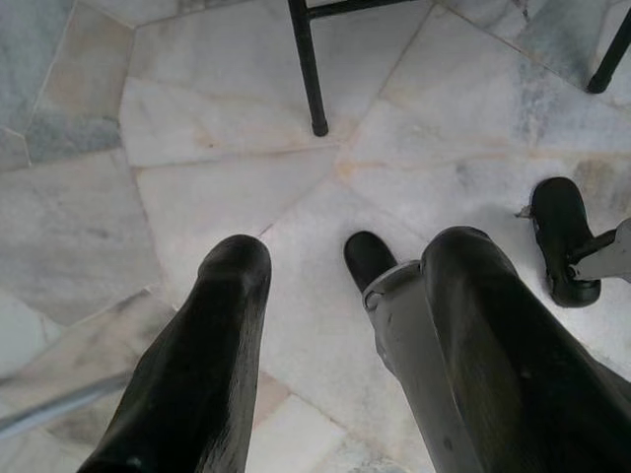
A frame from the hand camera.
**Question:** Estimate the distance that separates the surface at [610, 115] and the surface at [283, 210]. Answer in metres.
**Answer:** 0.514 metres

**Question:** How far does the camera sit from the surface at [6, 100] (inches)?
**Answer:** 25.6 inches

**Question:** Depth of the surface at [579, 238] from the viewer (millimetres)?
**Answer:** 528 millimetres

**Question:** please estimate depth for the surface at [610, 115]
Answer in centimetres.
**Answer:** 56.9 centimetres

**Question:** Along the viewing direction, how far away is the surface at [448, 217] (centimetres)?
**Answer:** 59.1 centimetres

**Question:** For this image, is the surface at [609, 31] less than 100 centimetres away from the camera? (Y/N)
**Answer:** Y

